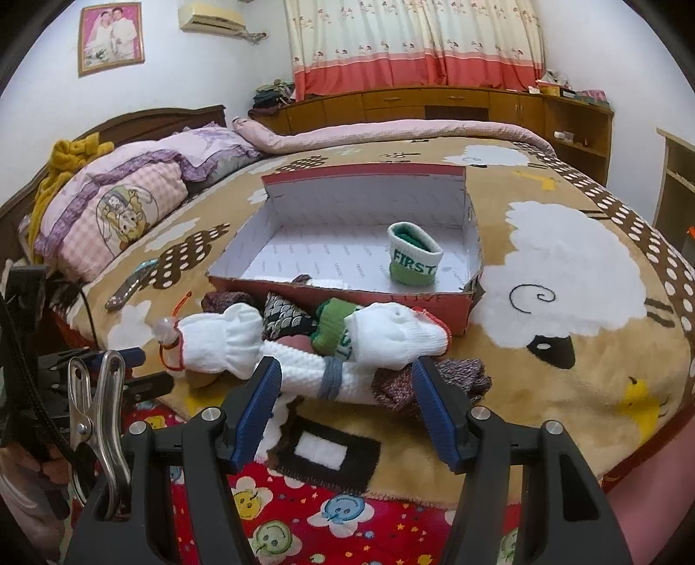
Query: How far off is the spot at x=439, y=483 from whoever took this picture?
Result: 13.6 centimeters.
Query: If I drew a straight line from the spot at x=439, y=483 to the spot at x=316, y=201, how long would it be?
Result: 35.1 centimeters.
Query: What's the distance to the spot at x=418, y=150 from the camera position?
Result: 79.5 centimeters.
